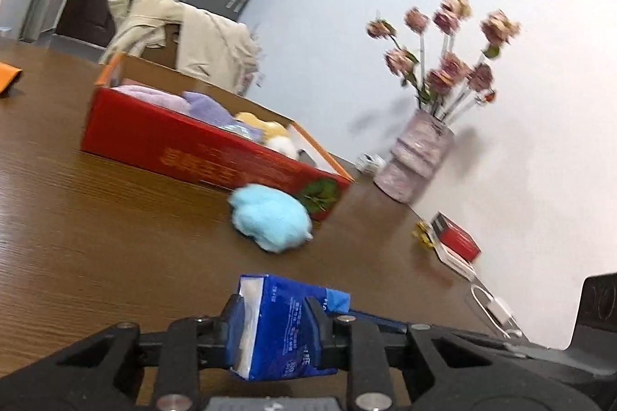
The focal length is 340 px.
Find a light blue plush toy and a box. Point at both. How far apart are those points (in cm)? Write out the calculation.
Light blue plush toy: pixel (267, 214), depth ≈ 32.7 cm
Box: pixel (127, 130), depth ≈ 30.6 cm
Offset across the image ≈ 16.0 cm
Depth offset = 32.7 − 30.6 = 2.1 cm
Distance = √(offset across the image² + depth offset²) = √(16.0² + 2.1²) = 16.1 cm
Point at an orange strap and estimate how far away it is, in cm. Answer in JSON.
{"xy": [5, 76], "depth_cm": 29.0}
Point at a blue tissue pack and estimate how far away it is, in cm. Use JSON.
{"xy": [275, 337], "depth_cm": 14.9}
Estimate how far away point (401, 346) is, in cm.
9.6
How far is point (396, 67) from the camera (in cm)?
73.5
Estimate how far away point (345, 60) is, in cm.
130.9
